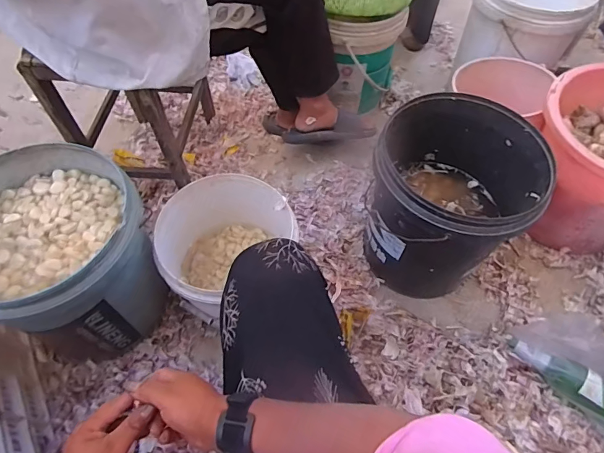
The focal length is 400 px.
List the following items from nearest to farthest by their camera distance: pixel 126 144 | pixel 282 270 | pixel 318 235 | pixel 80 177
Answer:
pixel 282 270, pixel 80 177, pixel 318 235, pixel 126 144

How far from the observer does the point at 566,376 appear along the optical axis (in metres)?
0.805

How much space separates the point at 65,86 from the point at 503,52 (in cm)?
123.9

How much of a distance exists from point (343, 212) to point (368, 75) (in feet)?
1.290

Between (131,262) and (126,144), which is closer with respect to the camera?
(131,262)

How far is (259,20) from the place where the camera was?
84.7 cm

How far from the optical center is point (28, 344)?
839 millimetres

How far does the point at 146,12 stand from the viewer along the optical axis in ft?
2.206

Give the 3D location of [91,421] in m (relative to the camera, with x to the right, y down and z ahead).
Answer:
(-0.217, 0.202, 0.423)

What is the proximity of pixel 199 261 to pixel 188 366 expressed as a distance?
22.1 cm

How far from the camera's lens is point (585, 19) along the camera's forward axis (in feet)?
3.368

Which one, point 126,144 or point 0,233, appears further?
point 126,144

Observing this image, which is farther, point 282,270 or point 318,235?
point 318,235

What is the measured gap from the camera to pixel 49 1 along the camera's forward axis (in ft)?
2.028

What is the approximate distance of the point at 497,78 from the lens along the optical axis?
100.5 centimetres

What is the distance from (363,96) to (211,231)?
1.998ft

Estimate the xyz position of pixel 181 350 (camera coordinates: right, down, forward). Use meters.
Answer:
(-0.258, 0.265, 0.872)

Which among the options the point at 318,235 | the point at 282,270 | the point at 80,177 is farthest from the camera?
the point at 318,235

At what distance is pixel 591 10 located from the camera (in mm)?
1014

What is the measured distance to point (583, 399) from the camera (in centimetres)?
79.7

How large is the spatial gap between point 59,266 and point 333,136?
0.701 meters

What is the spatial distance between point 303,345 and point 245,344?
0.067 metres

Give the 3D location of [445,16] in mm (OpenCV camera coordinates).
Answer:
(558, -819, 1558)
